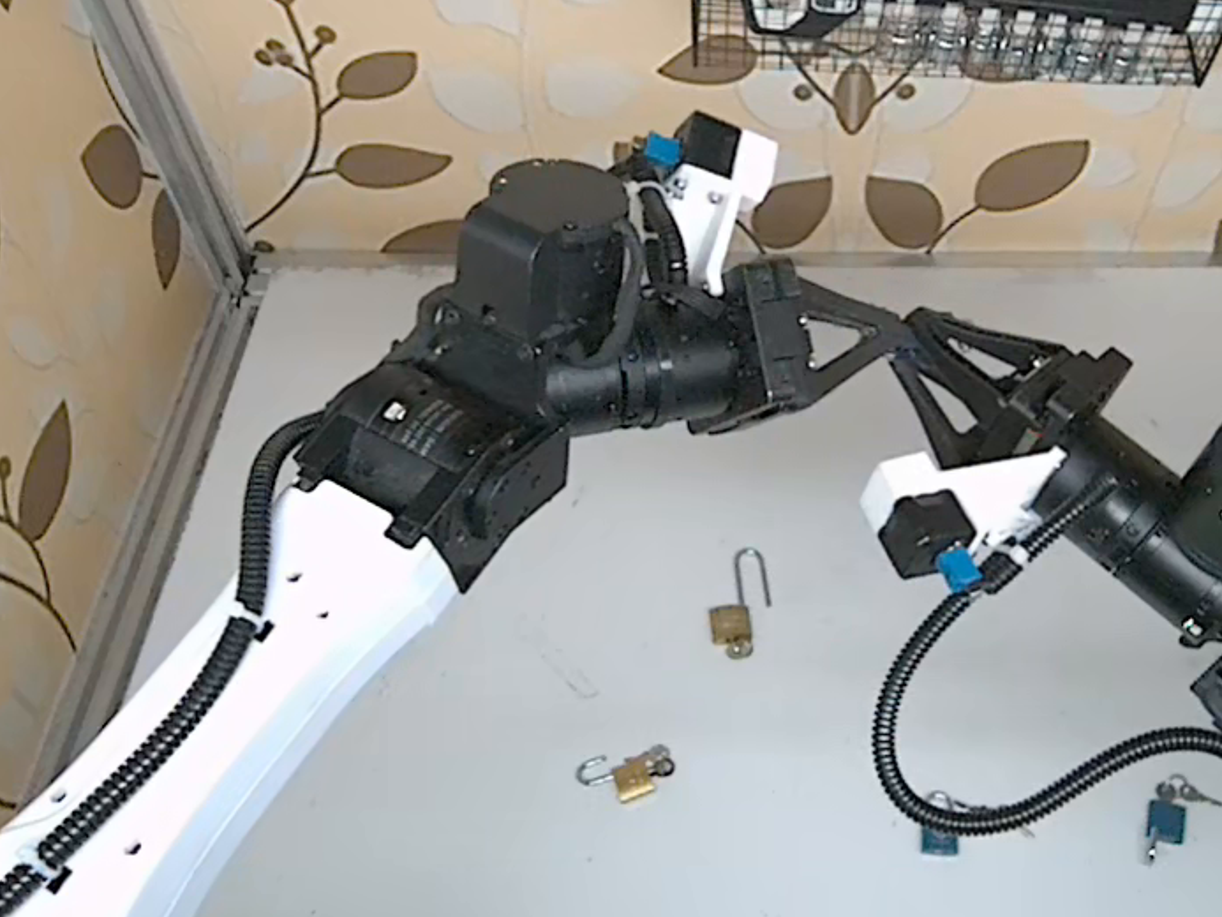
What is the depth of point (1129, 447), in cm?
61.3
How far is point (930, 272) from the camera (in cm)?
127.2
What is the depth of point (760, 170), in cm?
62.1
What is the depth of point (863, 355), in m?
0.631
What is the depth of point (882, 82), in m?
1.124
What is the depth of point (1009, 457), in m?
0.595
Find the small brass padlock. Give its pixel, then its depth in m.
(633, 776), 0.906 m
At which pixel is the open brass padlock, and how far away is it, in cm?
(730, 626), 98.4 cm
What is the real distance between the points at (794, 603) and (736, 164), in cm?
46.8
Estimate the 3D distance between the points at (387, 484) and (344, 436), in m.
0.026
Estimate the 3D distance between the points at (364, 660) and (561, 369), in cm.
14.5
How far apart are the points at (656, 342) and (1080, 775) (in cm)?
25.9
